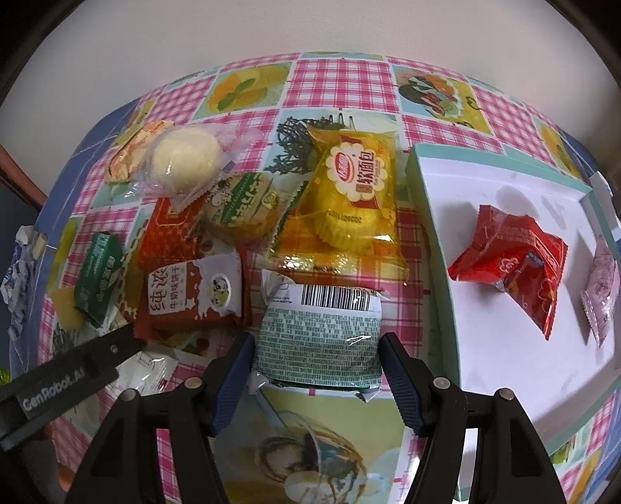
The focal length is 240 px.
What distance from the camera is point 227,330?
0.138m

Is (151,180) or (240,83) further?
(240,83)

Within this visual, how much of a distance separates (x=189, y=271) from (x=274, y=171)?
0.334 feet

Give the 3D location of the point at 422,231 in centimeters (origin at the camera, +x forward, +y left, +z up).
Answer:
(14.7, -7.2, 2.8)

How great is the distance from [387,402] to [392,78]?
1.081ft

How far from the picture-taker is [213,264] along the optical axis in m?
0.127

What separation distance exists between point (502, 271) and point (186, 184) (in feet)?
0.687

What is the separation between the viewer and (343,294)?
4.41 inches

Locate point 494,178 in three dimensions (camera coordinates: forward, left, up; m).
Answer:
(0.154, -0.158, 0.083)

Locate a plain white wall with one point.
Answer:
(271, 27)

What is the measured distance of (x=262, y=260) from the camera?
0.499ft

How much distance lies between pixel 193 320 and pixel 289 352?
0.188 feet

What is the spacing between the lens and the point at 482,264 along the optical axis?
0.109 metres

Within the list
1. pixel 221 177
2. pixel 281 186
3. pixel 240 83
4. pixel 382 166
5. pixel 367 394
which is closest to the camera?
pixel 367 394

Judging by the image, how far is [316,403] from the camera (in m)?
0.121

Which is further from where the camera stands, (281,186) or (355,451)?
(281,186)

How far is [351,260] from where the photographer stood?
0.451 feet

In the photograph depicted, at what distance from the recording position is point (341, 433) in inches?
4.47
